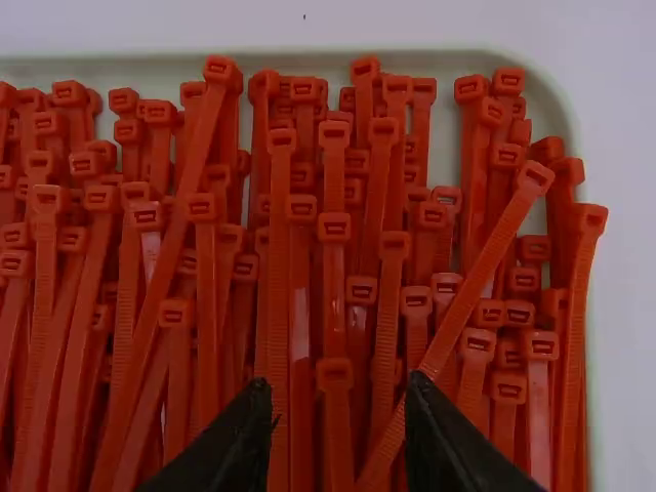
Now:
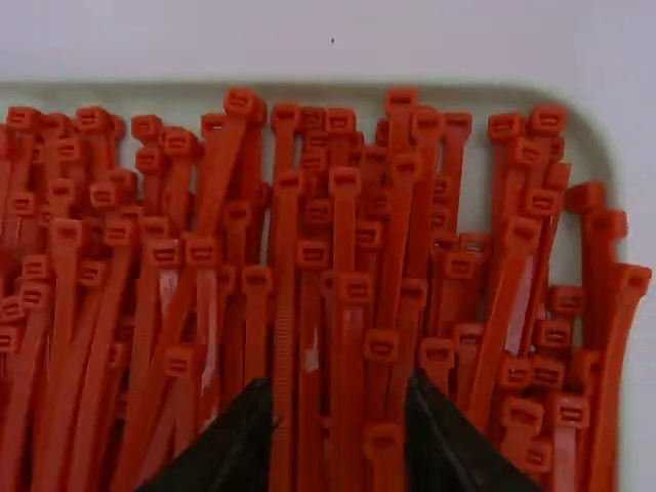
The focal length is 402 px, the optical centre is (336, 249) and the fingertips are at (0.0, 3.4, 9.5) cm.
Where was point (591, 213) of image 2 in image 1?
[552, 163]
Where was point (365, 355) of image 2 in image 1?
[346, 298]
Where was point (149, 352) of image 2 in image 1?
[133, 313]
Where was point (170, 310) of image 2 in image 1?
[154, 271]
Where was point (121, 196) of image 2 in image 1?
[100, 165]
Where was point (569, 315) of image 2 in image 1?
[537, 261]
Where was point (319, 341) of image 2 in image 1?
[308, 293]
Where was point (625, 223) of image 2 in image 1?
[582, 170]
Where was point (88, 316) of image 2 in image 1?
[70, 281]
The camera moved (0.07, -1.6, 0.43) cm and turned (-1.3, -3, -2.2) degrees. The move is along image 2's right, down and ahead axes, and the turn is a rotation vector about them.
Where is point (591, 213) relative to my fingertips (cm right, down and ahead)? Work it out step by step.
In image 1: (552, 163)
Lens distortion: small
With the camera's turn undone = (552, 163) rotated by (1.3, 3, 2.2) degrees = (585, 160)
Shift in y = 160 - 213 = -53 px
Pixels from centre = 160 - 249 = -89 px
Depth = (focal length * move down - pixels from centre * move ahead) / shift = (402 * (-1.6) - (-89) * 0.43) / (-53) = (-643.2 - (-38.27)) / (-53) = -604.93 / (-53) = 11.4 cm
Right of the camera = (x - centre x) * depth / focal length = (591 - 336) * 11.4 / 402 = 7.2 cm
Down from the camera = (y - centre y) * depth / focal length = (213 - 249) * 11.4 / 402 = -1.0 cm
From the fingertips = (right, down, depth) - fingertips = (7.2, -1.0, 11.4) - (0.0, 3.4, 9.5) = (7.2, -4.4, 1.9) cm
Would closing now pinch that exact spot? no
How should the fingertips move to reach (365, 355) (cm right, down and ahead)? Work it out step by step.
In image 1: (346, 298)
Lens distortion: small
With the camera's turn undone = (346, 298) rotated by (1.3, 3, 2.2) degrees = (365, 290)
Shift in y = 290 - 355 = -65 px
Pixels from centre = 290 - 249 = 41 px
Depth = (focal length * move down - pixels from centre * move ahead) / shift = (402 * (-1.6) - 41 * 0.43) / (-65) = (-643.2 - 17.63) / (-65) = -660.83 / (-65) = 10.2 cm
Right of the camera = (x - centre x) * depth / focal length = (365 - 336) * 10.2 / 402 = 0.7 cm
Down from the camera = (y - centre y) * depth / focal length = (355 - 249) * 10.2 / 402 = 2.7 cm
From the fingertips = (right, down, depth) - fingertips = (0.7, 2.7, 10.2) - (0.0, 3.4, 9.5) = (0.7, -0.7, 0.7) cm
Would closing now pinch that exact spot? maybe
